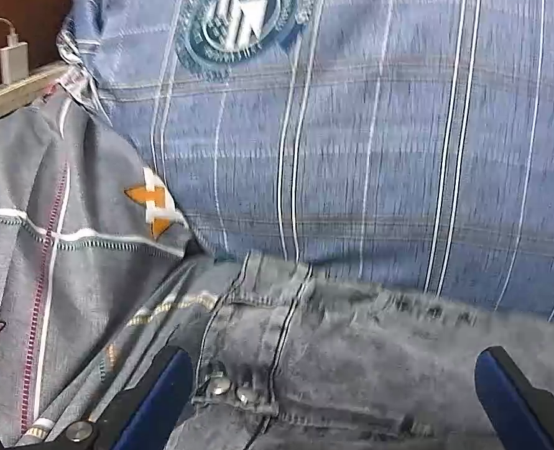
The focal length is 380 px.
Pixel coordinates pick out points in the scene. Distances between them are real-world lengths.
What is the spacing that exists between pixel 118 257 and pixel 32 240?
8.8 centimetres

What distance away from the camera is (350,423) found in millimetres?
227

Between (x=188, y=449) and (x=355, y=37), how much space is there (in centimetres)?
37.6

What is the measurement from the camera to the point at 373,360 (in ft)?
0.817

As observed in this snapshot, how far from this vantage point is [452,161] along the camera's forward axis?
334 millimetres

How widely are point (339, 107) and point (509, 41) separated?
187mm

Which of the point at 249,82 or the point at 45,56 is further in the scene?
the point at 45,56

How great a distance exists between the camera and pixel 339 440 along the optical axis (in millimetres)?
213

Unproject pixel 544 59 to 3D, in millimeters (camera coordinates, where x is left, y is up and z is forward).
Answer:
(-255, 170, 284)

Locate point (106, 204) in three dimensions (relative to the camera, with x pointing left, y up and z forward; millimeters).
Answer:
(176, 22, 366)

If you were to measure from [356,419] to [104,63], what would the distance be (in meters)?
0.483

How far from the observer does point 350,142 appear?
0.362m

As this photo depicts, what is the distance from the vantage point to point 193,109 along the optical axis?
405mm

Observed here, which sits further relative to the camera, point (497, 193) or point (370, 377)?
point (497, 193)

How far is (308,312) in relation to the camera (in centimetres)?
30.7

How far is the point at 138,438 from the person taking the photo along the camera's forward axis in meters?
0.077

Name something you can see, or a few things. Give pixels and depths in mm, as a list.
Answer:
- big blue striped pillow (431, 104): 331 mm

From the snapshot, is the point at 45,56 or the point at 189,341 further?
the point at 45,56
